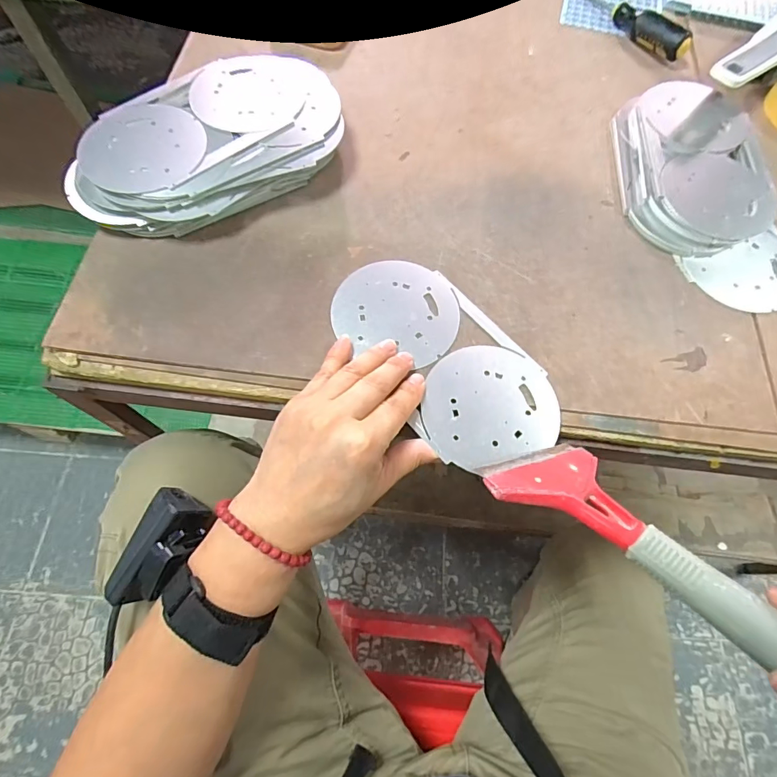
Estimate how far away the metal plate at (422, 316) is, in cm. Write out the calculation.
Opposite edges: (356, 269), (532, 456)
Physical size ~ 18.5 cm
Size in the image = sqrt((532 - 356)**2 + (456 - 269)**2) = 257 px
Focal length ~ 440 px
Depth = focal length * physical size / size in the image = 440 * 18.5 / 257 = 31.7 cm
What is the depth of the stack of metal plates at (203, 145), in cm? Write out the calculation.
Opposite edges: (67, 199), (337, 91)
Physical size ~ 24.2 cm
Size in the image = sqrt((337 - 67)**2 + (199 - 91)**2) = 291 px
Depth = focal length * physical size / size in the image = 440 * 24.2 / 291 = 36.6 cm
